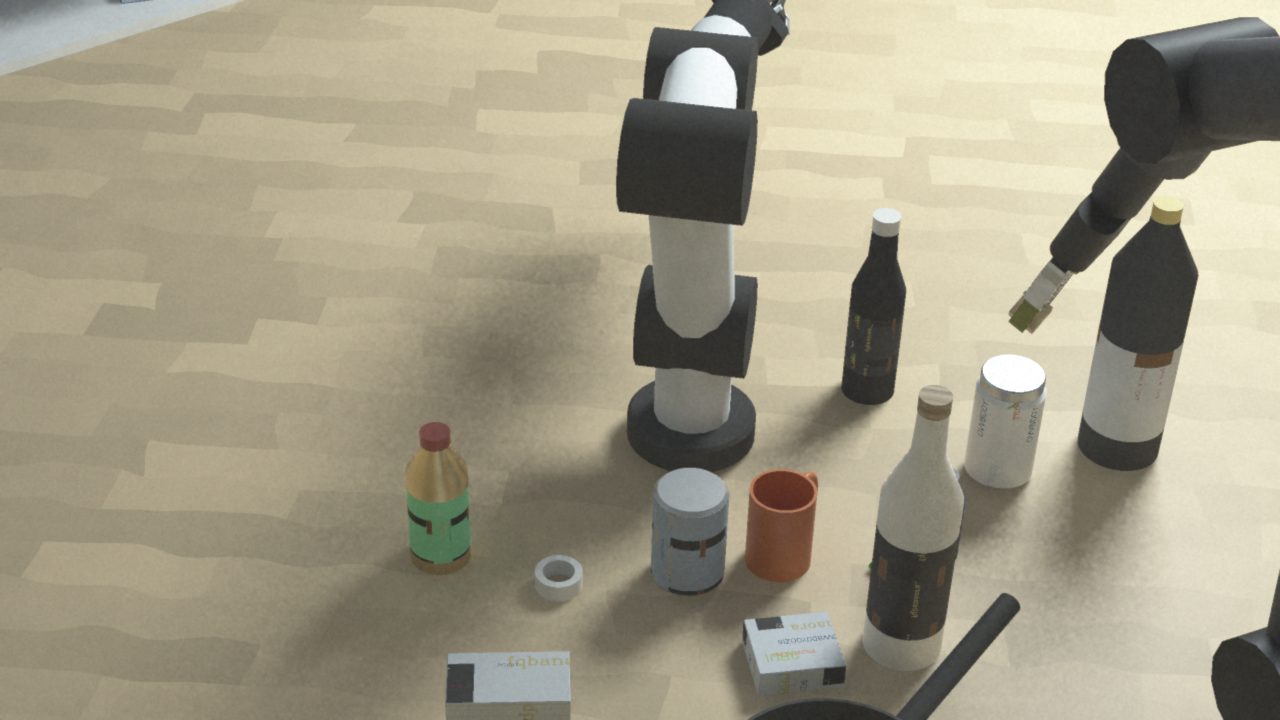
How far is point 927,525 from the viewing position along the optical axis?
179.0 cm

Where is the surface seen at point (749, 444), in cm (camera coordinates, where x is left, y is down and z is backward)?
(-11.8, 9.1, -214.8)

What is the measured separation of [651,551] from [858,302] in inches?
15.16

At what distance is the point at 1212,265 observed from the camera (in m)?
2.478

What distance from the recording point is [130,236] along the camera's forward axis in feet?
8.125

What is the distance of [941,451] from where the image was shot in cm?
177.2

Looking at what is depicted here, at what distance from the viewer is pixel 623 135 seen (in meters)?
1.801

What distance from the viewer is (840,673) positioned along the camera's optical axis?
73.51 inches

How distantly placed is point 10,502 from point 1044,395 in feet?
3.531

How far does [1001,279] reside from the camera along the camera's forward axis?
96.14 inches

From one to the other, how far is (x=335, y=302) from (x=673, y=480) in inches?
23.94

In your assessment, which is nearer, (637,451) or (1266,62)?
(1266,62)

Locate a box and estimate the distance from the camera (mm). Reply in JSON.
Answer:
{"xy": [793, 653], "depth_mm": 1873}

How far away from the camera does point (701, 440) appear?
83.41 inches

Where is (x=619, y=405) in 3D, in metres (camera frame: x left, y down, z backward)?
(0.023, 0.051, -2.222)

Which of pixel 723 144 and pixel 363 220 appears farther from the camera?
pixel 363 220

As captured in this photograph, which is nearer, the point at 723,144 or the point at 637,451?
the point at 723,144

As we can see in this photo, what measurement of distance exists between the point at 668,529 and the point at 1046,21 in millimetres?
1402
